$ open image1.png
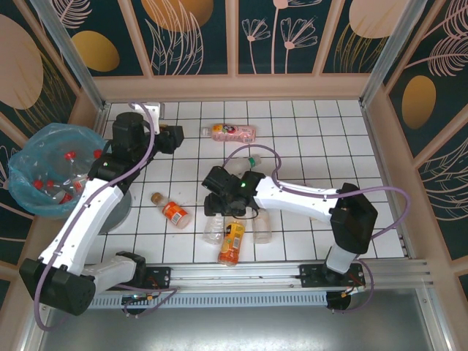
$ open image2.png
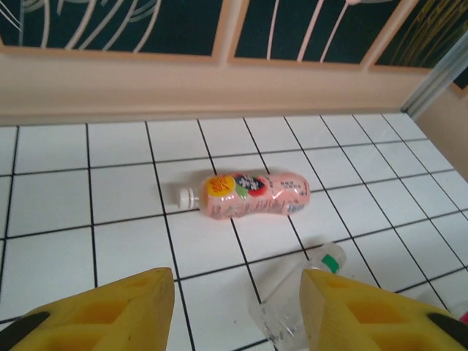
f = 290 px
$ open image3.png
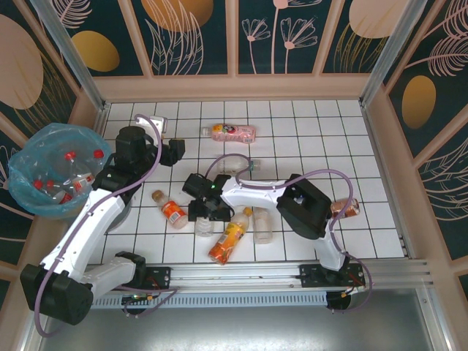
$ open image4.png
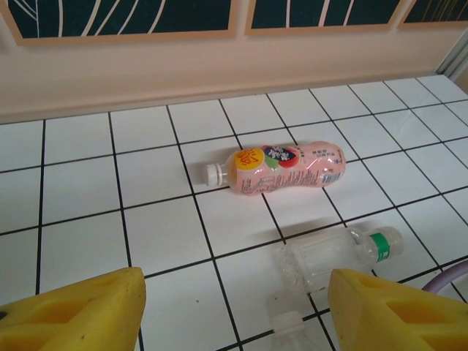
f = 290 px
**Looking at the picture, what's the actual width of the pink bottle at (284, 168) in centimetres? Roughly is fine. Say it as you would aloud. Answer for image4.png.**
six centimetres

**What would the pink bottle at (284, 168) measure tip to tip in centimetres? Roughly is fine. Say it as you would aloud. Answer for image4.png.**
twenty-one centimetres

